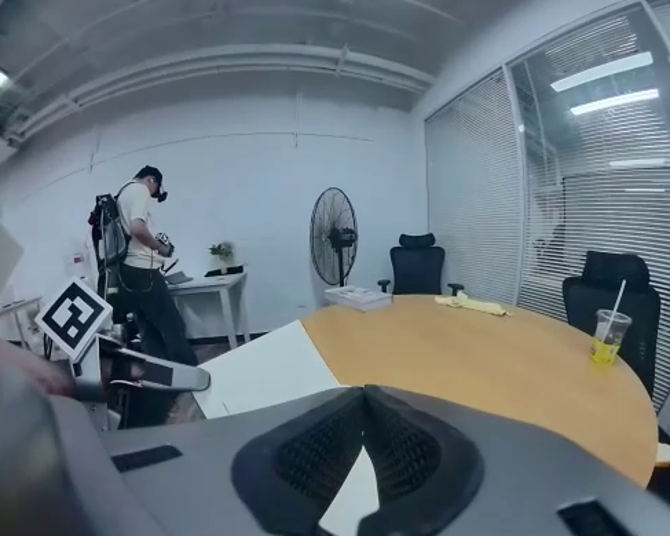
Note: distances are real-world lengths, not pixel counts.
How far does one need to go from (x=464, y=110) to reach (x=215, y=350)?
126.85 inches

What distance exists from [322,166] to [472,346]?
2096 mm

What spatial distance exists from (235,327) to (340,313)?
5.768 ft

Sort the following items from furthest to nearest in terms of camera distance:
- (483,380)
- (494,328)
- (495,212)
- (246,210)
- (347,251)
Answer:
(246,210)
(347,251)
(495,212)
(494,328)
(483,380)

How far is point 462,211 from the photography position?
152.5 cm

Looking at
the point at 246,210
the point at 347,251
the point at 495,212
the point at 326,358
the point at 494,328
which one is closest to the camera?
the point at 326,358

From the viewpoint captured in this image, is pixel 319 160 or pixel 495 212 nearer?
pixel 495 212

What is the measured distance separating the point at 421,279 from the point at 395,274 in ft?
0.789

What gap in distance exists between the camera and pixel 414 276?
1756mm

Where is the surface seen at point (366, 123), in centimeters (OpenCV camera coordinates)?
(30.7, -162.4, 206.6)

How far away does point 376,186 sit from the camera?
2.128m

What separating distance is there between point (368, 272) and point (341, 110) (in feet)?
5.935

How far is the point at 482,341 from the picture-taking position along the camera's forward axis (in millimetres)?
452

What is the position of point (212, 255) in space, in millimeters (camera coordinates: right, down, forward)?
(-1208, -132, 1948)

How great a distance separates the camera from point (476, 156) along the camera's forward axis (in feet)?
4.299

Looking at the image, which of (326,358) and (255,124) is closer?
(326,358)

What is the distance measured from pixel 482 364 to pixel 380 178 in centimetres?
213.9

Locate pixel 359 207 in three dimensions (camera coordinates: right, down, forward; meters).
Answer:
(0.249, -0.637, 2.126)

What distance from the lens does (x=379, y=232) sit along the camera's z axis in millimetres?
2163

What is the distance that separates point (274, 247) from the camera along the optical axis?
2.055 metres

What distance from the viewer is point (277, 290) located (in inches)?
82.95

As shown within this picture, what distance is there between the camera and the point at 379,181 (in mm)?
2125

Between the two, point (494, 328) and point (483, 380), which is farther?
point (494, 328)
